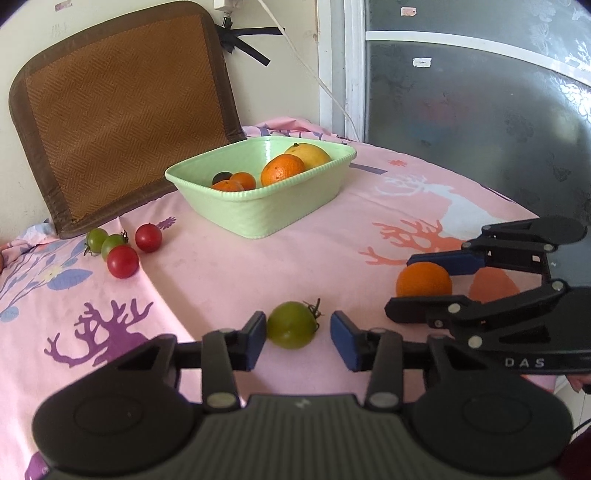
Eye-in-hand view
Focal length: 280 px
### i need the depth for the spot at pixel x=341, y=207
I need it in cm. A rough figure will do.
around 29 cm

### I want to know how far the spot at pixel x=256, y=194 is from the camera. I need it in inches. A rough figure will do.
around 8 in

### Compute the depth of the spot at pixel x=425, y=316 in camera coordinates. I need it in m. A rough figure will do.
around 0.15 m

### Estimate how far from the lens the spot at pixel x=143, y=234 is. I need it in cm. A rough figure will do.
around 23 cm

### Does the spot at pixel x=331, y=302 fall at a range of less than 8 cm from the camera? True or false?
false

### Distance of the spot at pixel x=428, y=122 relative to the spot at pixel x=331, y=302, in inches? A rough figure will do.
around 19 in

